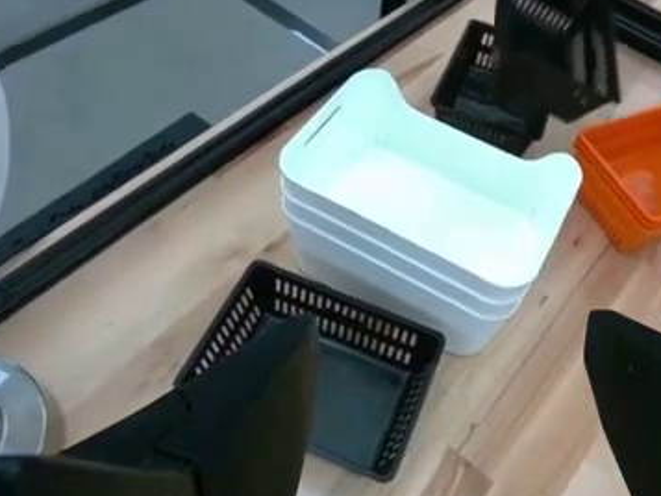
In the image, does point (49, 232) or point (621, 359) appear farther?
point (49, 232)

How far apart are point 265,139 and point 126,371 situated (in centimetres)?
25.7

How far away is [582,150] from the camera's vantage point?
539 mm

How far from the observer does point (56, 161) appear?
68.47 inches

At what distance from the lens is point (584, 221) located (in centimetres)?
56.5

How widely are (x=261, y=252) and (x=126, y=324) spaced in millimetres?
122

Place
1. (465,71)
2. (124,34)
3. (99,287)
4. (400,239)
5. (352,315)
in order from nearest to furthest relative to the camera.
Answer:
(400,239) < (352,315) < (99,287) < (465,71) < (124,34)

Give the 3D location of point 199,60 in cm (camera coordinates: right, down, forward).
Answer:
(-42.4, -61.5, 200.4)

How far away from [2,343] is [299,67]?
5.504 feet

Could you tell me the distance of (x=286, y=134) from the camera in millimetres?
611

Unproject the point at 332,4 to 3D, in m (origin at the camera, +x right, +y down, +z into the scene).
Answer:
(0.011, -0.904, 2.217)

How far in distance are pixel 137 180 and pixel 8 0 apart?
6.481 feet

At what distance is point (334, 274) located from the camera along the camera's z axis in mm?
486

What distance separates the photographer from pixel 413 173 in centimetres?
52.7

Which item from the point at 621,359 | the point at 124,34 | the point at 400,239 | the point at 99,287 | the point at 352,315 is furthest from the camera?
the point at 124,34

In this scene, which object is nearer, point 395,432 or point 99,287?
point 395,432

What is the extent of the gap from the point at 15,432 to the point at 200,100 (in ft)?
5.266

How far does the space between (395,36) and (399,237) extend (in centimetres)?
39.3

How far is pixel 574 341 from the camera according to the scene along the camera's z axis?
1.616 ft

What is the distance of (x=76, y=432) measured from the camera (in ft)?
1.456

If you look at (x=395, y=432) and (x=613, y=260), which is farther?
(x=613, y=260)

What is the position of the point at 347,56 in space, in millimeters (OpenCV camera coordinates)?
(20, -215, 669)

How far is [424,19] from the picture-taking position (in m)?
0.720
